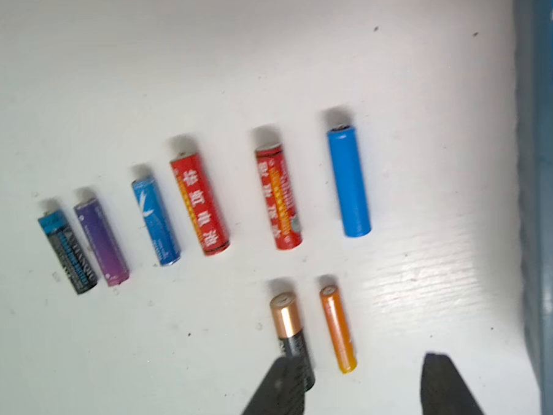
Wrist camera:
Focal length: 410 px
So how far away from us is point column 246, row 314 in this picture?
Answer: Measured from the camera, point column 246, row 314 is 24.0 cm away.
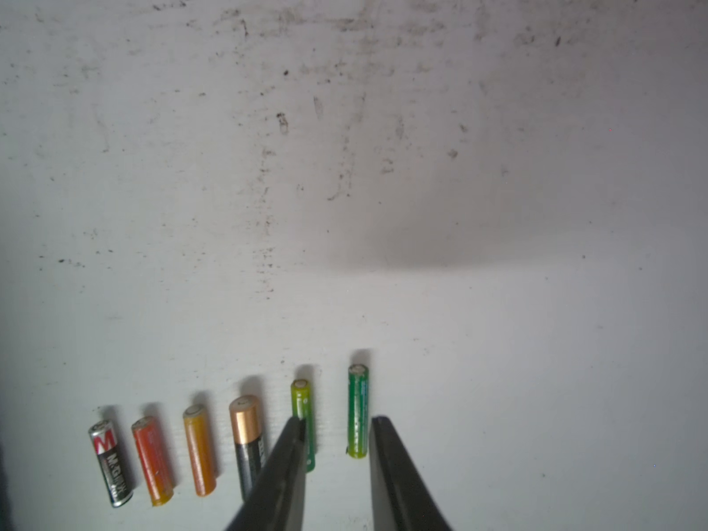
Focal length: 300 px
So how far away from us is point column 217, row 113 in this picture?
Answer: Measured from the camera, point column 217, row 113 is 13.4 cm away.
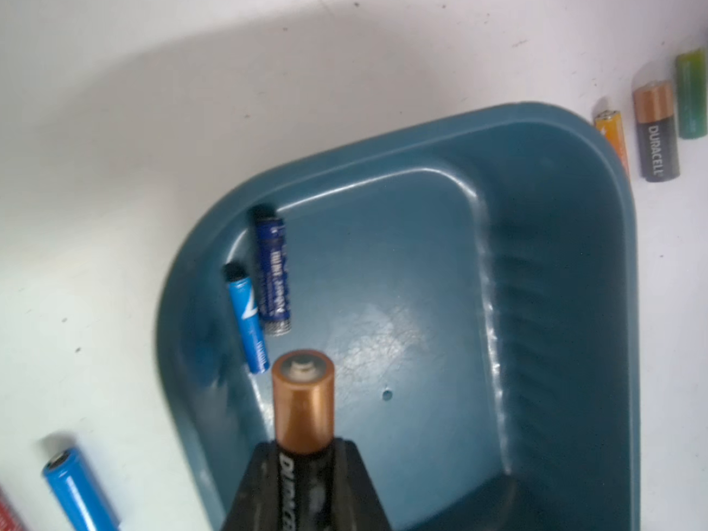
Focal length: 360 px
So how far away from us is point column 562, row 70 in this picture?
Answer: Measured from the camera, point column 562, row 70 is 19.2 cm away.
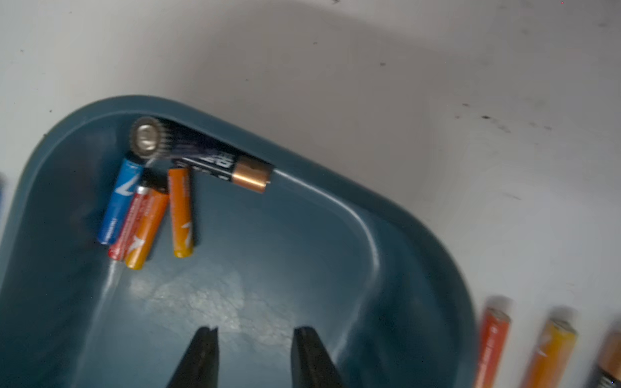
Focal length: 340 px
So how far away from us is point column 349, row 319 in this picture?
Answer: Measured from the camera, point column 349, row 319 is 18.8 cm away.
